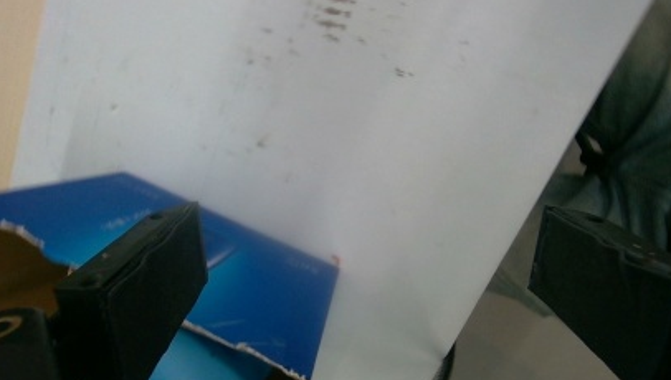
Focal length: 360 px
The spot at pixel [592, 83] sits 30.8 cm from the camera.
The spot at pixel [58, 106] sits 36.0 cm from the camera.
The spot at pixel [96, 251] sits 22.6 cm from the camera.
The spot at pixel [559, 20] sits 30.0 cm from the camera.
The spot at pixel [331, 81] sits 32.7 cm from the camera.
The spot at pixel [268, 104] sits 33.7 cm from the camera.
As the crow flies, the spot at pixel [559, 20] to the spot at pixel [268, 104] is 26.0 cm.
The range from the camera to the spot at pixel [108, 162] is 36.6 cm.
